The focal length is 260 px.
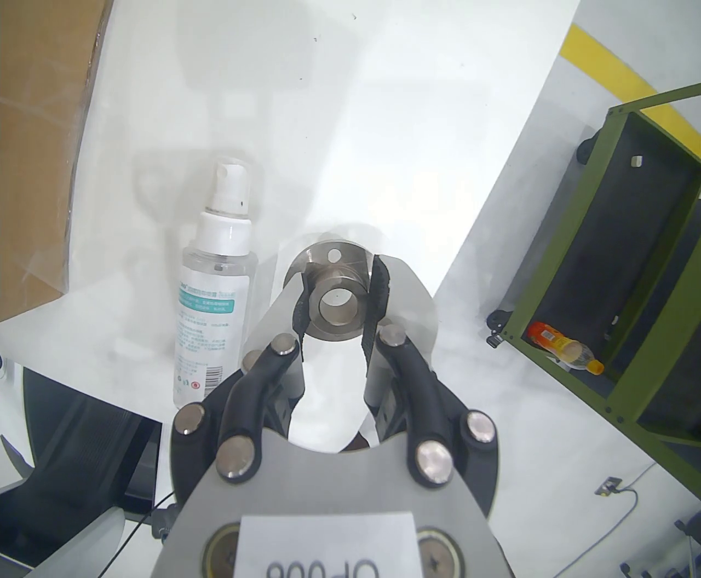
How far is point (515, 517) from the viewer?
1.09 meters

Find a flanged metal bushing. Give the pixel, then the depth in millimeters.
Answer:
[328, 256], 129 millimeters

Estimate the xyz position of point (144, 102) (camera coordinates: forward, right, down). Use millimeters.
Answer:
(136, -107, -97)

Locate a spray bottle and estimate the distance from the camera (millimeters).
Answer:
(210, 305), 134 millimeters

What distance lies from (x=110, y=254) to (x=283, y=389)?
0.16 metres

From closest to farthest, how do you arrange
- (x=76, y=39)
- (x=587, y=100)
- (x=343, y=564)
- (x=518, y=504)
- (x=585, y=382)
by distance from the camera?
1. (x=343, y=564)
2. (x=76, y=39)
3. (x=585, y=382)
4. (x=587, y=100)
5. (x=518, y=504)

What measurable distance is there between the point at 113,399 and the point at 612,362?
1.09 meters

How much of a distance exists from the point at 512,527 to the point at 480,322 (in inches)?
44.27

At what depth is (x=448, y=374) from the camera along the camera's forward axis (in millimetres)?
867

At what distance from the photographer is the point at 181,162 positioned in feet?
0.48

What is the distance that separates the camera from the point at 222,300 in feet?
0.44

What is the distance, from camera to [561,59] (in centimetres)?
61.1

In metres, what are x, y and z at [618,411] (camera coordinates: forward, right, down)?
(0.420, 0.498, 0.239)

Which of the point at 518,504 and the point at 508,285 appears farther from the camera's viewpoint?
the point at 518,504

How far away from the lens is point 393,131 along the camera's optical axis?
0.14 metres

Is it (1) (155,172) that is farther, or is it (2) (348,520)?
(1) (155,172)

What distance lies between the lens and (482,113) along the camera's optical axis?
0.456 ft

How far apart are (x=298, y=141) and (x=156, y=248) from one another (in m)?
0.11

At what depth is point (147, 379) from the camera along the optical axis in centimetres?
18.5
